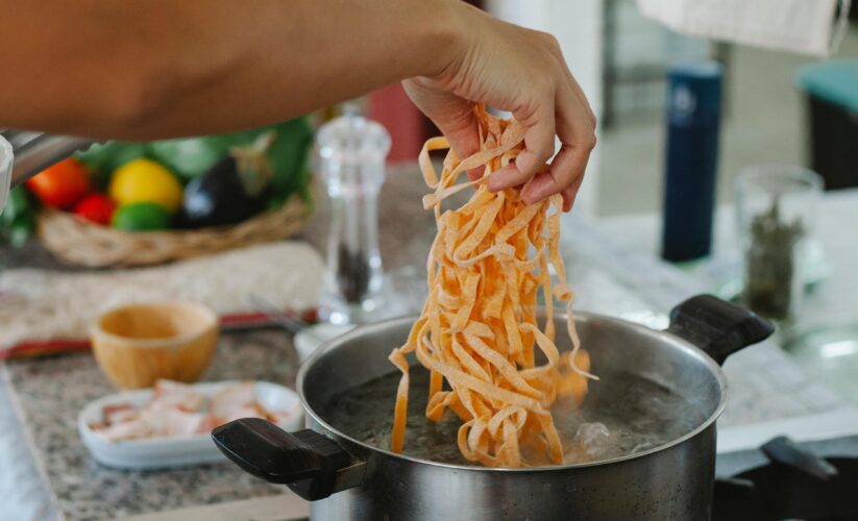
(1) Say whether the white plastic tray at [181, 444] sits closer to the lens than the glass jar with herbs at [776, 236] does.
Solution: Yes.
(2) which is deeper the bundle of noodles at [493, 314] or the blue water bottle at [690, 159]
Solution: The blue water bottle sits farther back.
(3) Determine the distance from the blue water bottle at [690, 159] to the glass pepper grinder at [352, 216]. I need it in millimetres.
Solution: It's about 389 mm.
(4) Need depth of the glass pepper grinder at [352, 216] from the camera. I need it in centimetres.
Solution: Looks like 173.7 cm.
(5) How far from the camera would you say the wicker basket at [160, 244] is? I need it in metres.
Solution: It's about 1.820 m away.
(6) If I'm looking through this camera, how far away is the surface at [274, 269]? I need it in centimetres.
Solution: It's 177.8 cm away.
